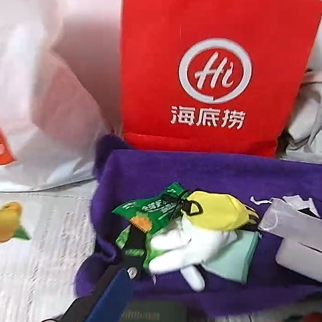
[INFO] depth of the yellow pouch at pixel (217, 214): 26 centimeters
[INFO] the white plastic bag at pixel (2, 96) distance from lens: 24 centimeters
[INFO] the green snack packet at pixel (142, 212) camera range: 30 centimeters
[INFO] nearest to cam (the purple towel at pixel (188, 174)|the white glove at pixel (184, 246)): The white glove
